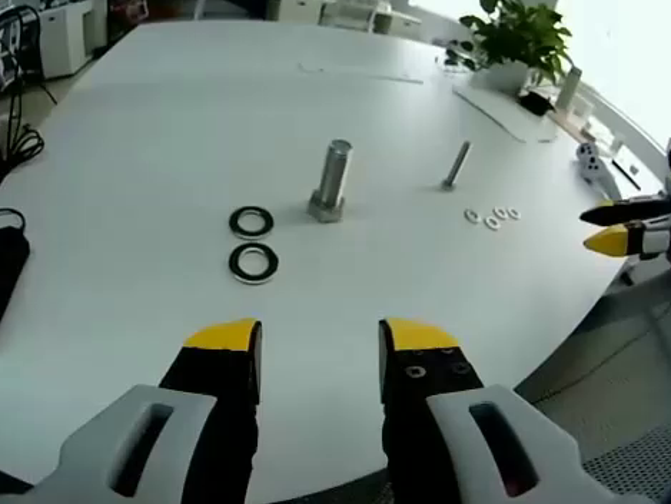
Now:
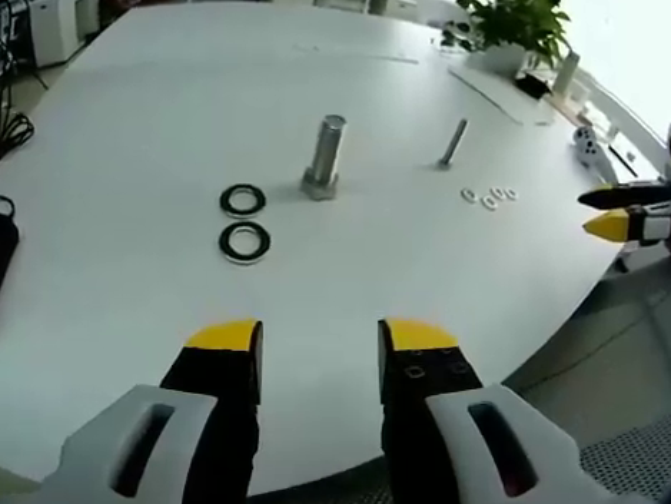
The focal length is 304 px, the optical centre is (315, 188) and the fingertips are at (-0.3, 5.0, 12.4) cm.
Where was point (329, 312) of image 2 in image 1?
[334, 329]
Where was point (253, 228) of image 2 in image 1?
[261, 250]
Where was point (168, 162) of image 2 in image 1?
[177, 182]
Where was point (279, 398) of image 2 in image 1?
[283, 410]
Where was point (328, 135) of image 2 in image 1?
[334, 159]
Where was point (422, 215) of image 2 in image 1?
[426, 236]
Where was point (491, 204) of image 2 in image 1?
[494, 224]
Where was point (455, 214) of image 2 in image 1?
[459, 234]
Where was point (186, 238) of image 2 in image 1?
[196, 258]
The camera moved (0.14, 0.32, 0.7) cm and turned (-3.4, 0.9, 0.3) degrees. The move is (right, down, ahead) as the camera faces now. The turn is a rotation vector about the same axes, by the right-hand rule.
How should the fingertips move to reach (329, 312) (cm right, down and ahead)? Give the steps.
Same point in image 1: (334, 329)
Lens distortion: small
With the camera's turn undone = (334, 329) rotated by (3.4, -0.9, -0.3) degrees = (329, 307)
Shift in y = 307 − 312 = -5 px, too small to triangulate
Depth by eye ≈ 17.9 cm
Right of the camera ≈ 0.9 cm
Down from the camera ≈ 7.8 cm
Offset = (right, down, depth) − fingertips = (0.9, 7.8, 17.9) − (-0.3, 5.0, 12.4) = (1.2, 2.8, 5.5) cm
Would the fingertips close on that exact spot? no
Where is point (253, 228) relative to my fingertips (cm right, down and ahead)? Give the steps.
Same point in image 1: (261, 250)
Lens distortion: small
With the camera's turn undone = (261, 250) rotated by (3.4, -0.9, -0.3) degrees = (257, 232)
Shift in x = 257 − 253 = 4 px, too small to triangulate
Depth by eye ≈ 21.6 cm
Right of the camera ≈ -4.5 cm
Down from the camera ≈ 3.0 cm
Offset = (right, down, depth) − fingertips = (-4.5, 3.0, 21.6) − (-0.3, 5.0, 12.4) = (-4.2, -2.0, 9.2) cm
Would the fingertips close on that exact spot? no
